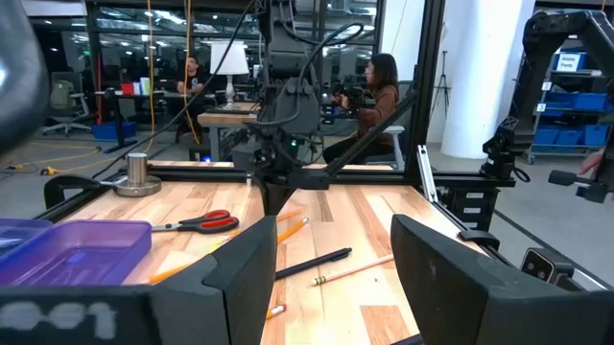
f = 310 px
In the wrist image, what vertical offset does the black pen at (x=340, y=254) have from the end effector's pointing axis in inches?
8.5 down

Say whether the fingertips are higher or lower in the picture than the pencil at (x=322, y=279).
higher

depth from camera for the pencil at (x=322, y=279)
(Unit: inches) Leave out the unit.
16.3

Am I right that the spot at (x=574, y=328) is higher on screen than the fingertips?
no

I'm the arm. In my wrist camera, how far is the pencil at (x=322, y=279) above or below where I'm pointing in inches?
8.5 down

